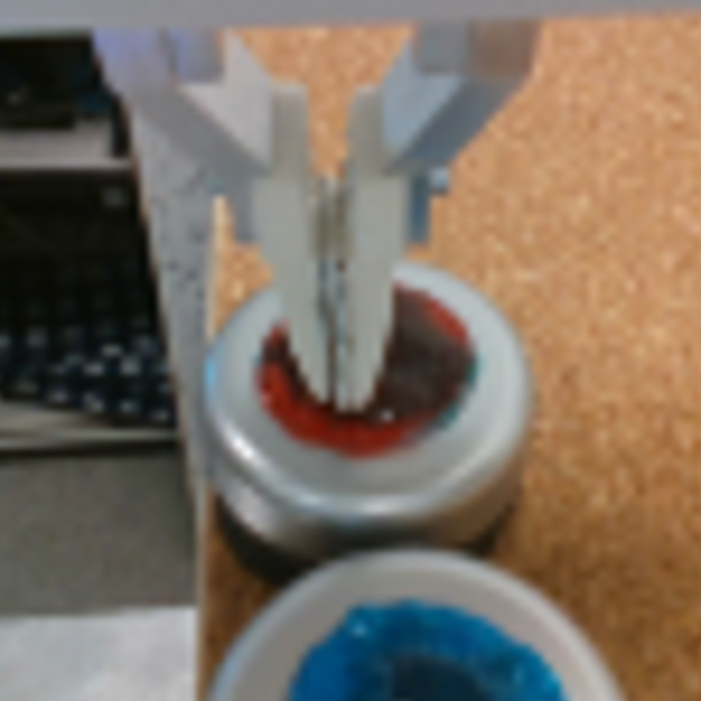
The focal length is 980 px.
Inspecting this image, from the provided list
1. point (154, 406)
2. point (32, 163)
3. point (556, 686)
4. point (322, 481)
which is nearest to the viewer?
point (556, 686)

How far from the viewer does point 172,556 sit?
1.55 m

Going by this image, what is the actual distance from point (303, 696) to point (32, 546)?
1521mm

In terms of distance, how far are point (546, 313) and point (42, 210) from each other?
1.32m

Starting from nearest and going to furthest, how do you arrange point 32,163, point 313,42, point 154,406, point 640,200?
point 640,200, point 313,42, point 32,163, point 154,406

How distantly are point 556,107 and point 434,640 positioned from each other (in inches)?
8.21

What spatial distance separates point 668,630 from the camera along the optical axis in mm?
197

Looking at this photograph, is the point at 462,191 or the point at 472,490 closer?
the point at 472,490

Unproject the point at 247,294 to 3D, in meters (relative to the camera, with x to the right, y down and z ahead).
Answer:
(-0.027, -0.015, 0.258)

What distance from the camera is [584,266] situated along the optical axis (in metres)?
0.27

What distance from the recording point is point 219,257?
26.7cm

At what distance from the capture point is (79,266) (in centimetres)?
173.6

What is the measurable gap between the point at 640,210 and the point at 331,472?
0.15 metres

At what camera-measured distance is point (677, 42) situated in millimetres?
336

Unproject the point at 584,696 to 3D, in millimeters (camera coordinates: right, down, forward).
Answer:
(36, 53, 152)

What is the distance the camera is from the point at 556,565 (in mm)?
207

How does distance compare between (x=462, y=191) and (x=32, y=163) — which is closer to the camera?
(x=462, y=191)

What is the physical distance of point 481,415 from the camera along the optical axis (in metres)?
0.19

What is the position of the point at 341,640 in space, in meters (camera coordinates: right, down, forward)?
(-0.001, 0.044, 0.151)

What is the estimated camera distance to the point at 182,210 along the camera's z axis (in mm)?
1035

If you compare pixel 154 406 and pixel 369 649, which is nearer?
pixel 369 649
